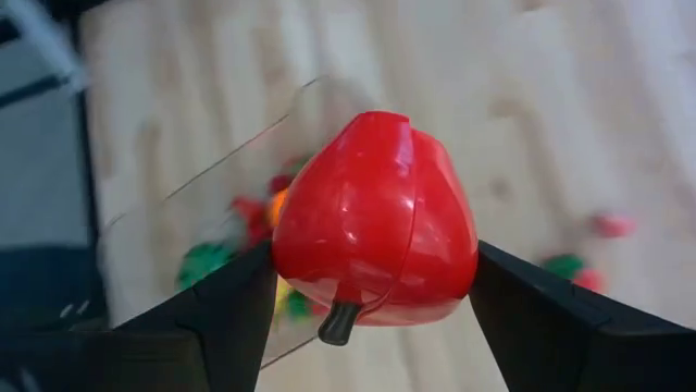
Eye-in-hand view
Prompt: How far off is the glossy red toy bell pepper seen at (x=374, y=235) from whoever took this picture? Answer in a sentence.
Response: The estimated depth of the glossy red toy bell pepper seen at (x=374, y=235) from the camera is 3.2 in.

Prompt: Give me the range from the camera to the spot at pixel (x=380, y=293). Answer in a sentence.
Response: In camera coordinates, the spot at pixel (x=380, y=293) has a depth of 3.3 in.

Prompt: The spot at pixel (x=22, y=24) — depth? Answer in a sentence.
Response: The spot at pixel (x=22, y=24) sits 15.6 in from the camera.

